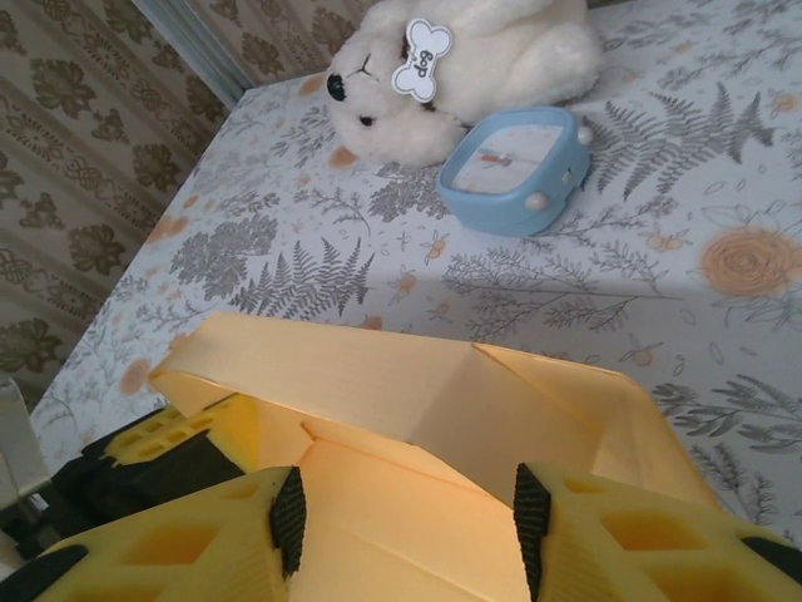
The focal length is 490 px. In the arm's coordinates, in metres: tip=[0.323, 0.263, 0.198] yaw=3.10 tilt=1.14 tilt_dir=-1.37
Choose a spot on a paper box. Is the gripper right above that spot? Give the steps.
Paper box: pixel (407, 432)
Spot straight below the gripper: (592, 586)
Offset right in the picture: about -0.013 m
Offset up in the picture: about 0.022 m
Picture right, in the arm's axes = (cos(yaw), sin(yaw)) = (cos(3.10), sin(3.10)) = (-0.999, 0.042)
Picture up, in the arm's axes = (-sin(yaw), cos(yaw)) = (-0.042, -0.999)
Move = offset right * picture right + offset up * picture up = -0.013 * (-0.999, 0.042) + 0.022 * (-0.042, -0.999) = (0.012, -0.023) m
Target = tip + move = (0.323, 0.263) + (0.012, -0.023) = (0.335, 0.240) m
Distance to move = sqrt(0.012^2 + (-0.023)^2) = 0.026 m
Lined up (within 0.02 m)? 0.026 >= 0.02, so no
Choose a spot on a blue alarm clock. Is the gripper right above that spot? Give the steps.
Blue alarm clock: pixel (508, 181)
Spot straight below the gripper: (592, 586)
Offset right in the picture: about 0.007 m, after correcting for the viewing angle (in raw pixels, the point is left of the landing spot)
Offset up in the picture: about 0.235 m
Picture right, in the arm's axes = (cos(yaw), sin(yaw)) = (cos(3.10), sin(3.10)) = (-0.999, 0.042)
Picture up, in the arm's axes = (-sin(yaw), cos(yaw)) = (-0.042, -0.999)
Move = offset right * picture right + offset up * picture up = 0.007 * (-0.999, 0.042) + 0.235 * (-0.042, -0.999) = (-0.017, -0.234) m
Target = tip + move = (0.323, 0.263) + (-0.017, -0.234) = (0.306, 0.029) m
Distance to move = sqrt((-0.017)^2 + (-0.234)^2) = 0.235 m
Lined up (within 0.02 m)? 0.235 >= 0.02, so no
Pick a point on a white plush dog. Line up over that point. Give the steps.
White plush dog: pixel (516, 53)
Spot straight below the gripper: (592, 586)
Offset right in the picture: about 0.038 m, after correcting for the viewing angle (in raw pixels, the point is left of the landing spot)
Offset up in the picture: about 0.324 m
Picture right, in the arm's axes = (cos(yaw), sin(yaw)) = (cos(3.10), sin(3.10)) = (-0.999, 0.042)
Picture up, in the arm's axes = (-sin(yaw), cos(yaw)) = (-0.042, -0.999)
Move = offset right * picture right + offset up * picture up = 0.038 * (-0.999, 0.042) + 0.324 * (-0.042, -0.999) = (-0.052, -0.322) m
Target = tip + move = (0.323, 0.263) + (-0.052, -0.322) = (0.271, -0.059) m
Distance to move = sqrt((-0.052)^2 + (-0.322)^2) = 0.326 m
Lined up already (within 0.02 m)? 0.326 >= 0.02, so no
